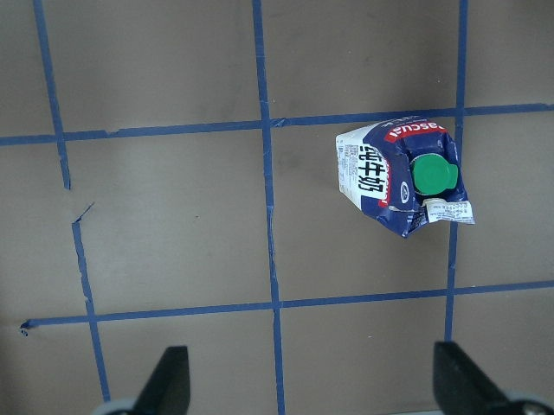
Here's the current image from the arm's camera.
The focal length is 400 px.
Which is closer to where the photo was taken from, pixel [277, 392] or pixel [17, 174]? pixel [17, 174]
In the actual world, pixel [330, 182] is how far from pixel [111, 167] (m)? Leave out the unit. 0.269
Estimate how far from the lens pixel [480, 51] is. I need it in m. Leave out the unit. 0.474
Distance between pixel [507, 162] and pixel [216, 14] please
I need it in m. Leave out the unit. 0.397
Looking at this photo, what's the depth of pixel [216, 14] (m)? Leave out the unit. 0.453
Taking depth into account, what's the distance between pixel [17, 174] and pixel [480, 51] (m)? Leave out the unit. 0.573
